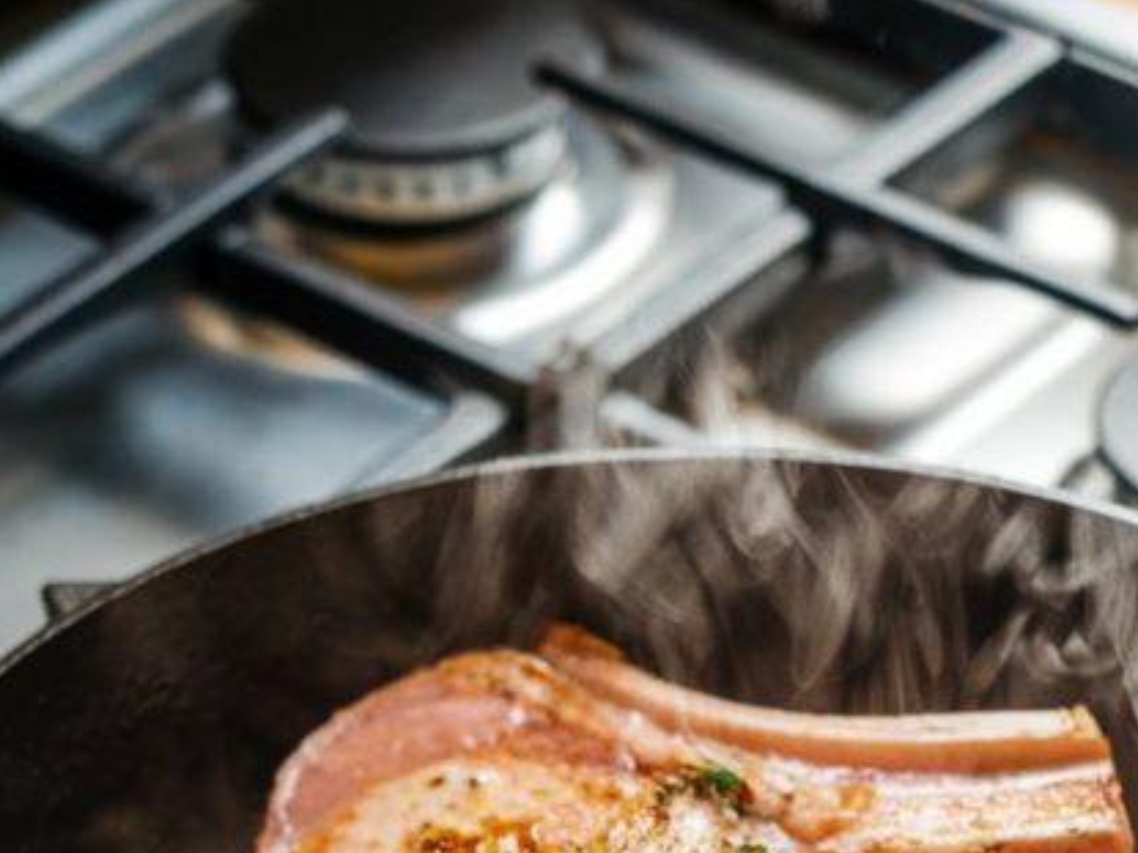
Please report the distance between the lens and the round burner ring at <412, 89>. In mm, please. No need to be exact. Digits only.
1139

